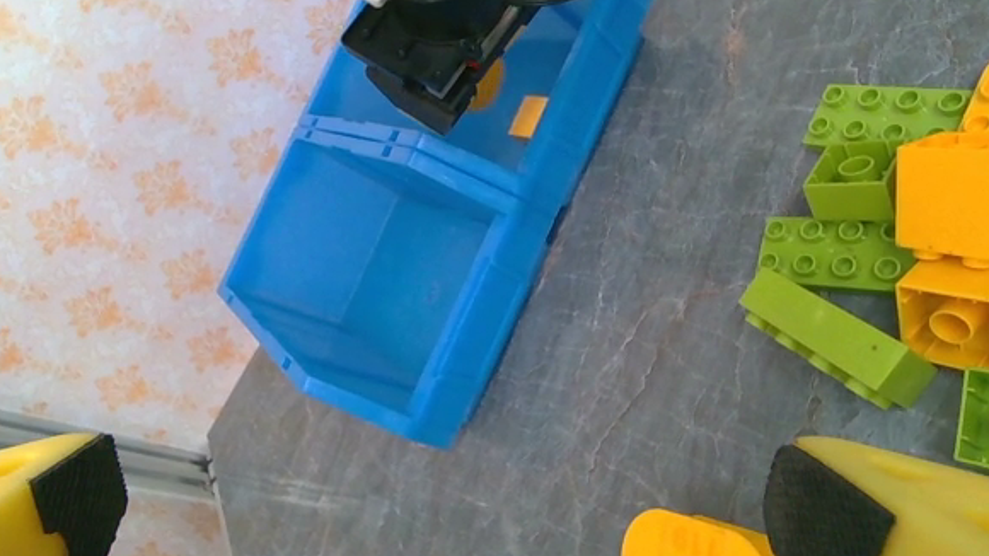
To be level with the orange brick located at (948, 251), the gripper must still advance 0.140 m.
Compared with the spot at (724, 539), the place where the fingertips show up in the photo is higher.
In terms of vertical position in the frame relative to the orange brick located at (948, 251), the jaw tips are further down.
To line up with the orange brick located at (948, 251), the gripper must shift right.
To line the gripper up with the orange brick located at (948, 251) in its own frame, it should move 0.178 m right and 0.041 m down.
